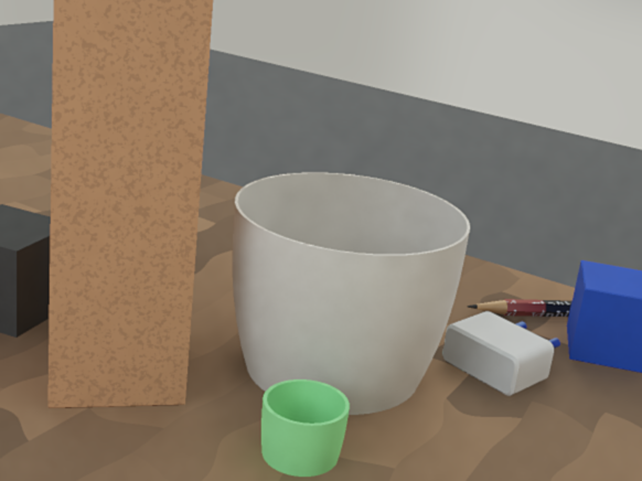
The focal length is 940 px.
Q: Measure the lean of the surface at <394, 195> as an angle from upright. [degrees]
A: Roughly 0 deg.
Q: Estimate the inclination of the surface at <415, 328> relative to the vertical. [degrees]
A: Roughly 7 deg.
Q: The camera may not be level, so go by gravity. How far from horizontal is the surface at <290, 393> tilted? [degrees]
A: Roughly 89 deg.
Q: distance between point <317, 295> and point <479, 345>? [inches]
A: Roughly 3.8 inches.
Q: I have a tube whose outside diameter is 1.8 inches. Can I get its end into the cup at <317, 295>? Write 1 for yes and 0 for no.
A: 1
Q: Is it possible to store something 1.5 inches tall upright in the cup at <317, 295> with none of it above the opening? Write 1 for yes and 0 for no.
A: 1
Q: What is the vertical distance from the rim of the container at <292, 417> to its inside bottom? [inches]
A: Roughly 0.7 inches.
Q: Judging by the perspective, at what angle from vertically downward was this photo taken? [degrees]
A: Roughly 69 deg.
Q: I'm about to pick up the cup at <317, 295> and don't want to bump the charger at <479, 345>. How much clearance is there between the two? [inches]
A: Roughly 0.4 inches.
